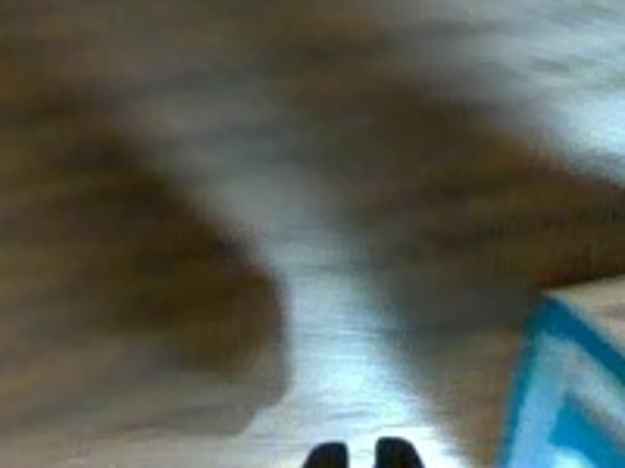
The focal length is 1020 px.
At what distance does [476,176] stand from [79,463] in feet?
0.15

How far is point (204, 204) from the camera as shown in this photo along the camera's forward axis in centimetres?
9.1

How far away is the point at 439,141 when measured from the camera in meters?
0.10

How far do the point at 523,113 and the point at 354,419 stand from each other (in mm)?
37

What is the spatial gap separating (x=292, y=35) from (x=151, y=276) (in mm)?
25

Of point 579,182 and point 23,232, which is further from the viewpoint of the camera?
point 579,182

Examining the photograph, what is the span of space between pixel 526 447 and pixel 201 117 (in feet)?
0.18

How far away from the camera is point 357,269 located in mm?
101

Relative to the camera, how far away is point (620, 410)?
0.10 metres

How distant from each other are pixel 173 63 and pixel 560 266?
0.167 feet

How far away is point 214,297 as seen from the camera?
0.10 m

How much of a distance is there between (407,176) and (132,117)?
28 mm

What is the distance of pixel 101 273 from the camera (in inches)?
3.57

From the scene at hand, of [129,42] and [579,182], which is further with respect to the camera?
[579,182]

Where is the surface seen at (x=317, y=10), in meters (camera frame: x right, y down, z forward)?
(0.000, -0.019, 0.086)

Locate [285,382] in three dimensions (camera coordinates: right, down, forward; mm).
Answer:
(-3, 15, 104)

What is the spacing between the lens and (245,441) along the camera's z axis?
0.11 metres

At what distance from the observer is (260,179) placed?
92mm

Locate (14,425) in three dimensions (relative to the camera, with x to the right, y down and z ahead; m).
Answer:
(-0.027, 0.017, 0.095)

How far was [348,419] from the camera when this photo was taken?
0.11 metres
